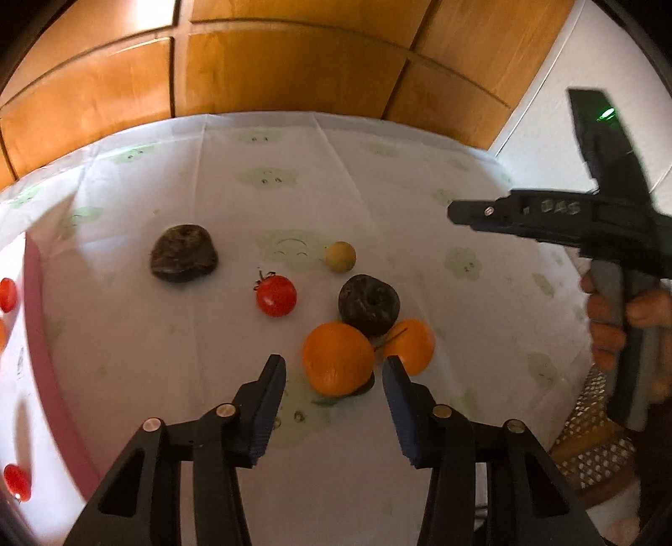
the spot at pixel x=156, y=225/the spot at pixel x=476, y=109 closer to camera: The spot at pixel x=156, y=225.
the spot at pixel x=454, y=243 depth: 27cm.
depth reading for the spot at pixel x=275, y=136: 29cm.
the spot at pixel x=346, y=486 depth estimate: 12cm.
